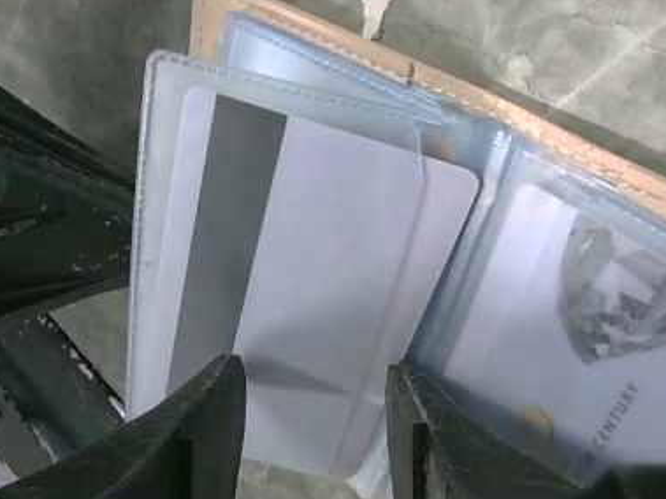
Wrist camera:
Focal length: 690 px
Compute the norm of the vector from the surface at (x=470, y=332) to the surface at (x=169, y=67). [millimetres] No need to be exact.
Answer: My estimate is 72 mm.
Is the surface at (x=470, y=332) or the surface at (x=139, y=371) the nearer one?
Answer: It looks like the surface at (x=470, y=332) is nearer.
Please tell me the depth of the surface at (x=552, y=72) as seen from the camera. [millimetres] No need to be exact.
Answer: Depth: 116 mm.
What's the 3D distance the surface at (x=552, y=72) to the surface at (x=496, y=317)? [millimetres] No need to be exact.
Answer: 44 mm
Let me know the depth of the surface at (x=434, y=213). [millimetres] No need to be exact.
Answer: That's 126 mm.
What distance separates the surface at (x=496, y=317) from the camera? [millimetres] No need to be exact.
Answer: The surface at (x=496, y=317) sits about 127 mm away.
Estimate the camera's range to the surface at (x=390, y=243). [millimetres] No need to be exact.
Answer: Its depth is about 130 mm.
